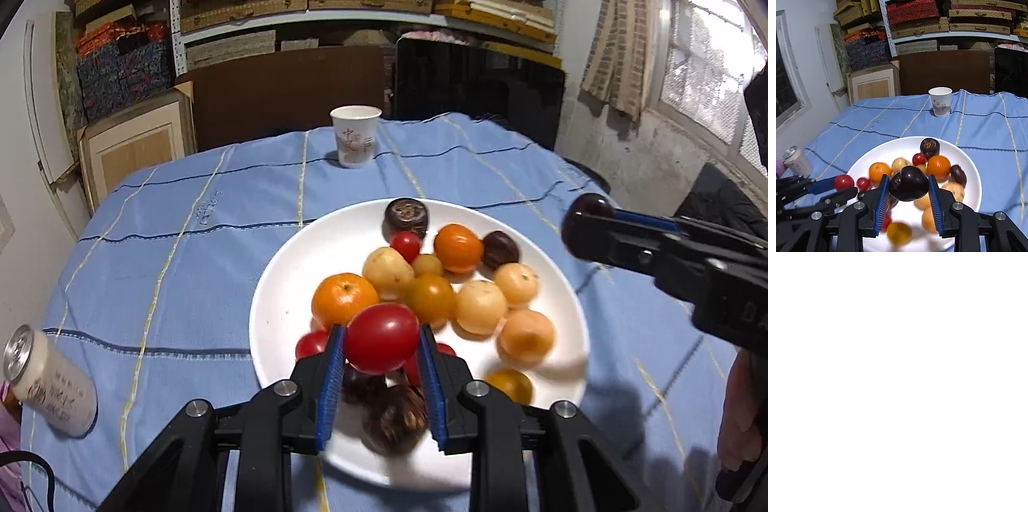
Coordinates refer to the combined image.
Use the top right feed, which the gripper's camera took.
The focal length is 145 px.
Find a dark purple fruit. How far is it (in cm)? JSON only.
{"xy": [908, 186], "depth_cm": 10.7}
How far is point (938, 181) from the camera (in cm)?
25.6
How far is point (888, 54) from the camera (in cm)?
127.6
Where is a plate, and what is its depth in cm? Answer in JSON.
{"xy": [975, 181], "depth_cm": 22.0}
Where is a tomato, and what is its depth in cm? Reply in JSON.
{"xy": [844, 181], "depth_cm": 17.3}
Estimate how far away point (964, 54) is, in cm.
99.0
